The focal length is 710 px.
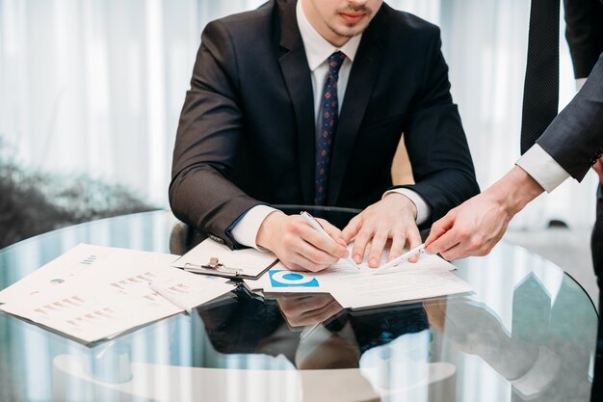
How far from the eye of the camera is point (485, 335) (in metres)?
1.18

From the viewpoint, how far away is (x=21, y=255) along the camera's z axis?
5.00ft

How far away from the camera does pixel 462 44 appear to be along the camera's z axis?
4.24 meters

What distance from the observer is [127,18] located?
4086 mm

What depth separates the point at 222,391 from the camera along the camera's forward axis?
3.22ft

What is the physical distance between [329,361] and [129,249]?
0.68 metres

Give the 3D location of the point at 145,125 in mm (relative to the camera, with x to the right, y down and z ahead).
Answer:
(-924, -446, 4207)

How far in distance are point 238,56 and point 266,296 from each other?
3.01ft

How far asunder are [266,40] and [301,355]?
3.84 ft

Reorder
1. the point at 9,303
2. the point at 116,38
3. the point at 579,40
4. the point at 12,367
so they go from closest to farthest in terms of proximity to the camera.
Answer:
the point at 12,367 → the point at 9,303 → the point at 579,40 → the point at 116,38

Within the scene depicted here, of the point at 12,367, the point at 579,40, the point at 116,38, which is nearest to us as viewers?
the point at 12,367

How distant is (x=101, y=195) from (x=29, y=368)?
3312 mm

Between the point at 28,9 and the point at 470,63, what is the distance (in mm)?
2596

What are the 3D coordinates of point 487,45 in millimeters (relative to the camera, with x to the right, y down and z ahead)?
(1118, -930, 4250)

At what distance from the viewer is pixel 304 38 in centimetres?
201

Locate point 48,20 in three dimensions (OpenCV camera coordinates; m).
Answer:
(-1.44, -1.03, 4.05)

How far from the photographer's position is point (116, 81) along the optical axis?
4.13 metres

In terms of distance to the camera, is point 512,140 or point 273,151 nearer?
point 273,151

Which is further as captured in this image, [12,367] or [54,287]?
[54,287]

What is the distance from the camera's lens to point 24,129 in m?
4.12

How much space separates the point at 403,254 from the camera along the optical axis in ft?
5.00

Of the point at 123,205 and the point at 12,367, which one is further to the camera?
the point at 123,205

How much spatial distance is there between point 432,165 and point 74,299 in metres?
1.12
